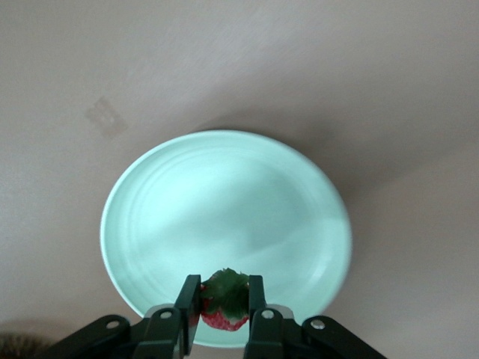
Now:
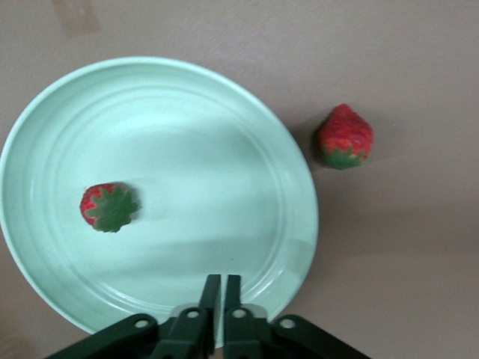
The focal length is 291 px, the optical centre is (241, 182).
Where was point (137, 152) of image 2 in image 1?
[187, 201]
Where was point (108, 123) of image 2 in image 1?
[159, 188]
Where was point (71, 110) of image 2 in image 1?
[132, 190]
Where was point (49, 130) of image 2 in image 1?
[122, 210]
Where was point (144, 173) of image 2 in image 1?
[197, 213]
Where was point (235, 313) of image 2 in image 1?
on the gripper
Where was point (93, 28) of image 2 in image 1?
[124, 127]
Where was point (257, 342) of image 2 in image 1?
on the gripper
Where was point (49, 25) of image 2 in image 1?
[95, 137]
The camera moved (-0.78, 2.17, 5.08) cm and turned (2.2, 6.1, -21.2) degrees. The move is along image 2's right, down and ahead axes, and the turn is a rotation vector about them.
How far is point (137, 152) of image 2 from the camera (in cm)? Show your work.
Match in image 1: (187, 201)
Lens distortion: small
With the camera's turn undone = (187, 201) rotated by (-2.2, -6.1, 21.2) degrees = (149, 185)
Disparity in y = 185 - 152 = 33 px
Pixels from centre = 185 - 182 = 3 px
Depth = (focal length * move down - pixels from centre * move ahead) / disparity = (291 * 2.17 - 3 * 5.08) / 33 = (631.47 - 15.24) / 33 = 616.23 / 33 = 18.7 cm
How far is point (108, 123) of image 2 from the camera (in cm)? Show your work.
Match in image 1: (159, 188)
Lens distortion: small
With the camera's turn undone = (159, 188) rotated by (-2.2, -6.1, 21.2) degrees = (127, 162)
Disparity in y = 162 - 123 = 39 px
Pixels from centre = 162 - 182 = -20 px
Depth = (focal length * move down - pixels from centre * move ahead) / disparity = (291 * 2.17 - (-20) * 5.08) / 39 = (631.47 - (-101.6)) / 39 = 733.07 / 39 = 18.8 cm
